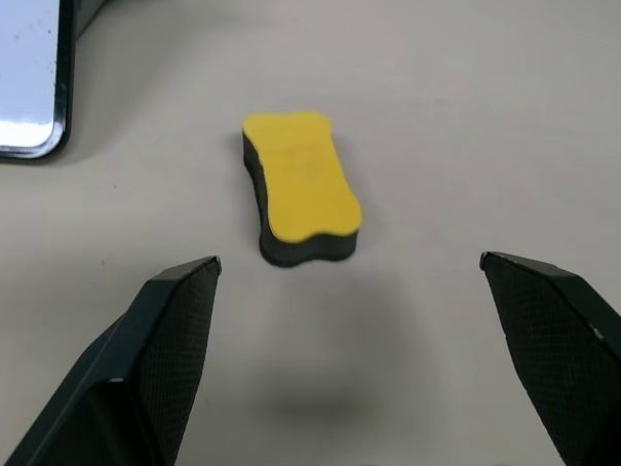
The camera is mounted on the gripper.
closer to camera: point (340, 416) or the eraser seen at (299, 184)?
[A] the eraser seen at (299, 184) [B] point (340, 416)
=> [B] point (340, 416)
closer to camera: point (400, 227) or point (517, 332)?
[A] point (517, 332) [B] point (400, 227)
=> [A] point (517, 332)
closer to camera: point (31, 85) or point (373, 350)?
[A] point (373, 350) [B] point (31, 85)
=> [A] point (373, 350)
What is the depth value of point (304, 158)?
[A] 245 millimeters [B] 104 millimeters [C] 160 millimeters
=> [C] 160 millimeters
Let me check the distance from the eraser seen at (299, 184) to point (287, 194).
=> 7 millimeters
What's the straight distance from point (373, 350) over to point (400, 227)?
[A] 57 millimeters [B] 87 millimeters
=> [A] 57 millimeters
